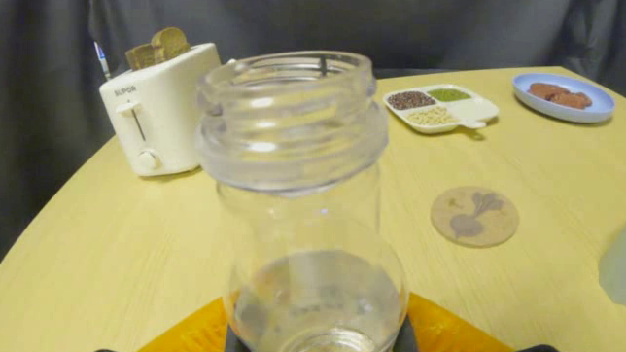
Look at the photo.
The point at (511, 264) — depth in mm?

201

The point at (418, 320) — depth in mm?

106

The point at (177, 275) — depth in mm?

228

